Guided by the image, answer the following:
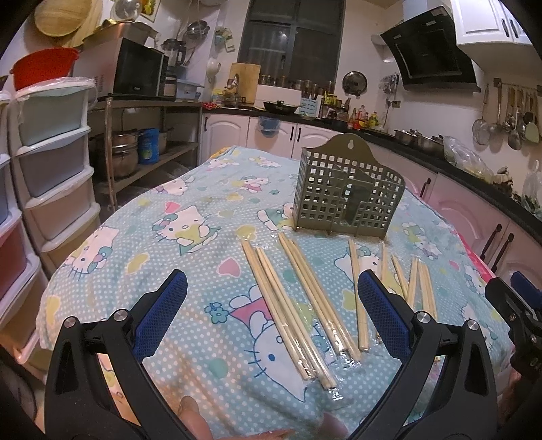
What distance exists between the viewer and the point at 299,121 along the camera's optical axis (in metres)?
1.644

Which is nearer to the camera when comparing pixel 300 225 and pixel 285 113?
pixel 300 225

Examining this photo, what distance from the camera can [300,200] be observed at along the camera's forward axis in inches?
12.37

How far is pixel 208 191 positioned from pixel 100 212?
2.265ft

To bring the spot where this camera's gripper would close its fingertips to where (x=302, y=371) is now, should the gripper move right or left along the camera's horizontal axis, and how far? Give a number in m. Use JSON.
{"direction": "right", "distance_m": 0.025}

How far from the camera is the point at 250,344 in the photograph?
15.0 centimetres

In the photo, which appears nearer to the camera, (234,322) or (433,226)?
(234,322)

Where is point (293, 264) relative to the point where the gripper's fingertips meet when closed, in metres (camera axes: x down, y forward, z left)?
(0.025, 0.120, -0.028)

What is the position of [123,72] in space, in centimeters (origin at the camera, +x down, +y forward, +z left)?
(-58.2, 53.5, 59.6)

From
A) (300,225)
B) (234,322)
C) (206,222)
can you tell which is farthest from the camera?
(300,225)

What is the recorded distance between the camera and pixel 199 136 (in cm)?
165.2

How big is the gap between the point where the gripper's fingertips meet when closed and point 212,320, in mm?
85

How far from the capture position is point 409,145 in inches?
34.84

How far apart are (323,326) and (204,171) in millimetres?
457

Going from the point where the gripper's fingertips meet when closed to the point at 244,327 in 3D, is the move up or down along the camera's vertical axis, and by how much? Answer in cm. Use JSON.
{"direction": "down", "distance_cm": 6.3}

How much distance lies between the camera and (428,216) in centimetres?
49.8

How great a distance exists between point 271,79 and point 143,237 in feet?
7.646

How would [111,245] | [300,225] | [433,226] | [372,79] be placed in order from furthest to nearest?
[372,79] > [433,226] > [300,225] > [111,245]

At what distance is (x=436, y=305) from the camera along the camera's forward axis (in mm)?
198

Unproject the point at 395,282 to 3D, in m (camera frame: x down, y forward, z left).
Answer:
(0.092, 0.241, -0.173)

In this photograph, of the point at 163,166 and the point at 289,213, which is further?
the point at 163,166

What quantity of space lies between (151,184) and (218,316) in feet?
4.039

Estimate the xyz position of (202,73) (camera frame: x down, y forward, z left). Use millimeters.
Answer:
(-1386, 1618, 665)

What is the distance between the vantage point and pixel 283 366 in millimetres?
135

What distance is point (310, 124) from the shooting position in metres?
1.654

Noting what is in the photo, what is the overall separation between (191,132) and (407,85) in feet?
6.475

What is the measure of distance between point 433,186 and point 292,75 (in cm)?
203.1
